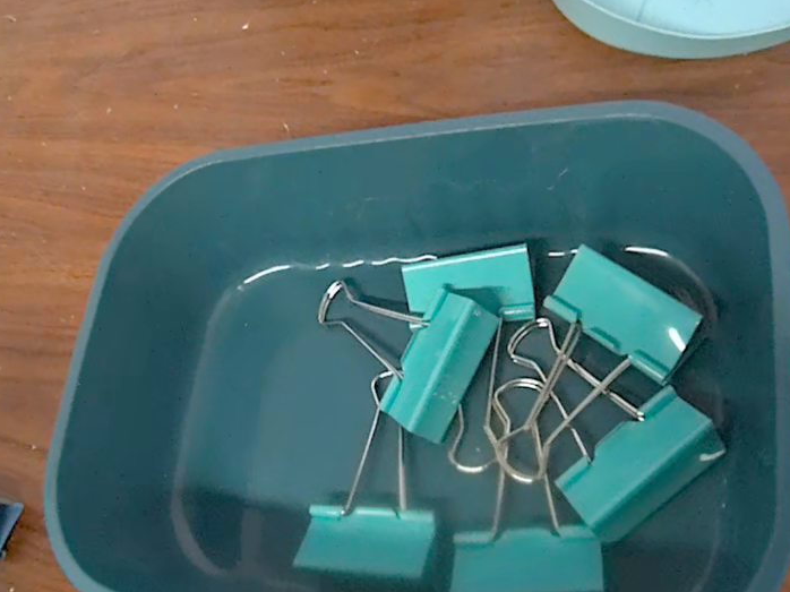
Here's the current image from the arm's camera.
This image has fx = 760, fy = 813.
Is the pixel column number of the teal clip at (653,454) higher than that of the image's centre column?
yes
To push the teal clip off the farther of the photo's left and right edges, which side of it do I poke, right or left?
right
